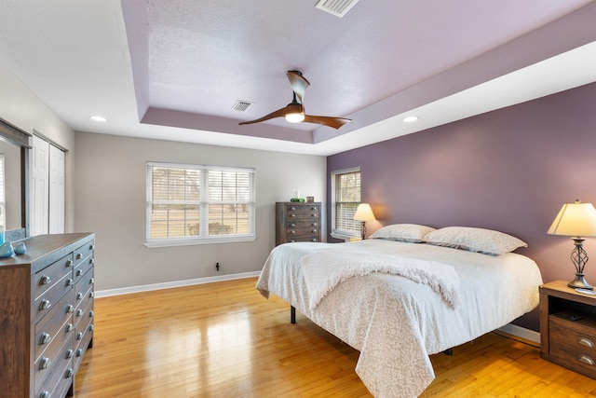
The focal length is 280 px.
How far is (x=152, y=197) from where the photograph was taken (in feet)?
14.2

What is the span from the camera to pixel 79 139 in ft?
12.6

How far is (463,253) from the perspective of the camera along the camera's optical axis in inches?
107

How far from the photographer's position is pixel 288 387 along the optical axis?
6.53 ft

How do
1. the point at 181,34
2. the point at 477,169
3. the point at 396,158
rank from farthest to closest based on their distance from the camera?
the point at 396,158
the point at 477,169
the point at 181,34

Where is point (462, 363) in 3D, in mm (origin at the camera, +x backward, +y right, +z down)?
(-2295, 1348, 1352)

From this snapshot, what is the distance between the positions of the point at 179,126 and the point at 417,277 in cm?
331

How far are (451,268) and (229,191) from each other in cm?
373

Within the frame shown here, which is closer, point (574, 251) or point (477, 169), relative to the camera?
point (574, 251)

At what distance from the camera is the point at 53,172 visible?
126 inches

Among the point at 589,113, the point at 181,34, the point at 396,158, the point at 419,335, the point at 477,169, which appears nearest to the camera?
the point at 419,335

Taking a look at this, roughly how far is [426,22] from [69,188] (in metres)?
4.37

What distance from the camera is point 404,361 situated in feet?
5.14

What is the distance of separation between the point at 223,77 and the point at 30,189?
2.04 meters

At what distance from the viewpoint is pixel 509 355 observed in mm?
2439

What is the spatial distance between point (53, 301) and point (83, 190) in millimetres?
2839

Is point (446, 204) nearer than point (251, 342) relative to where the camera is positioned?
No

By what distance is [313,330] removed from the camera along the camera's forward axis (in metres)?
2.91

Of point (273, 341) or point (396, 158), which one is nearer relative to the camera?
point (273, 341)

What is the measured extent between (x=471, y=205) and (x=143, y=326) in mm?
3914

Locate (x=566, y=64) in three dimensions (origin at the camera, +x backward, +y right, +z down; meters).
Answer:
(-2.09, 2.01, -1.00)

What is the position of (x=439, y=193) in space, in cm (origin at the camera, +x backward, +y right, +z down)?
(-366, 185, -7)

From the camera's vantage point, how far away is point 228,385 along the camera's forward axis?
2016 mm
